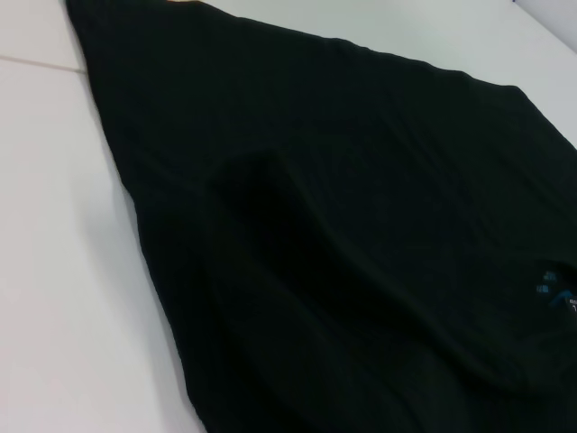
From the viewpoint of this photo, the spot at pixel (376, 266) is 29 cm away.
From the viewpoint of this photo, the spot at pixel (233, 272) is 23 cm away.
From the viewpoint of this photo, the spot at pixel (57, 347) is 20 cm away.
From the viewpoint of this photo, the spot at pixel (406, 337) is 26 cm away.
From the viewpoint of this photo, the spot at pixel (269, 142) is 34 cm away.
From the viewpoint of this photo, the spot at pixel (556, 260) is 39 cm away.
